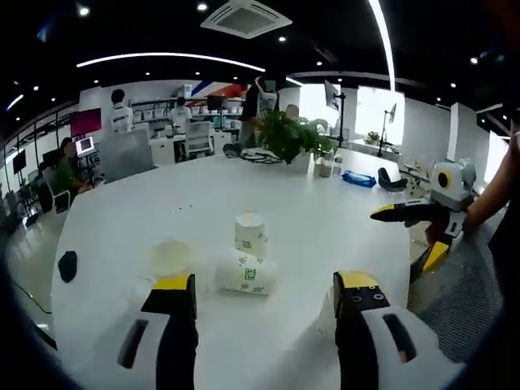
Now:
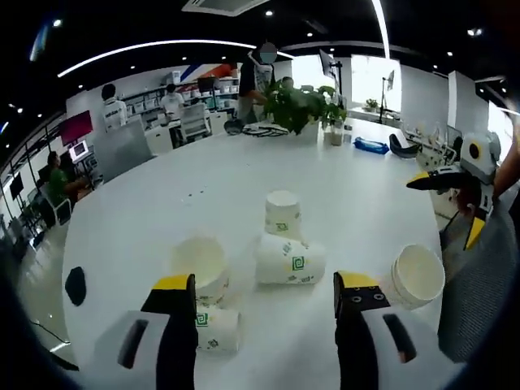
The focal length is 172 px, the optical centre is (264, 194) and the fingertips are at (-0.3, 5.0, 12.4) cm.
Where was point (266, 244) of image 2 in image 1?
[227, 255]
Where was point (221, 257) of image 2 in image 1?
[187, 260]
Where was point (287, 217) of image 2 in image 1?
[251, 236]
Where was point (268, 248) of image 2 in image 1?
[228, 258]
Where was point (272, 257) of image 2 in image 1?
[229, 266]
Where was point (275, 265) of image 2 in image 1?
[231, 273]
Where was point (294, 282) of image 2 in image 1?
[247, 290]
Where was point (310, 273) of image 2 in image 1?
[261, 284]
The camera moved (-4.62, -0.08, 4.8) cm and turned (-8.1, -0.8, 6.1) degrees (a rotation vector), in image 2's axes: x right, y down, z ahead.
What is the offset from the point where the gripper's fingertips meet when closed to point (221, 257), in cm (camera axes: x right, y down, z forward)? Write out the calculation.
Same point in image 1: (187, 260)
Lens distortion: too large to triangulate
Estimated depth ≈ 17.4 cm
Right of the camera ≈ -4.6 cm
Down from the camera ≈ 6.9 cm
Offset = (right, down, depth) - fingertips = (-4.6, 6.9, 17.4) - (-0.3, 5.0, 12.4) = (-4.3, 1.9, 5.0) cm
Would closing now pinch that exact spot? no
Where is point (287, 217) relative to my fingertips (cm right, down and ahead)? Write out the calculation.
Same point in image 1: (251, 236)
Lens distortion: small
Without the rotation = (251, 236) rotated by (8.1, 0.8, -6.1) degrees = (257, 212)
Shift in x = 257 - 287 = -30 px
Pixels from centre = 257 - 264 = -7 px
Depth = (focal length * move right - pixels from centre * move ahead) / shift = (172 * (-4.62) - (-7) * 4.8) / (-30) = (-794.64 - (-33.6)) / (-30) = -761.04 / (-30) = 25.4 cm
Right of the camera = (x - centre x) * depth / focal length = (287 - 264) * 25.4 / 172 = 3.4 cm
Down from the camera = (y - centre y) * depth / focal length = (217 - 194) * 25.4 / 172 = 3.4 cm
Offset = (right, down, depth) - fingertips = (3.4, 3.4, 25.4) - (-0.3, 5.0, 12.4) = (3.7, -1.6, 13.0) cm
Would closing now pinch that exact spot? no
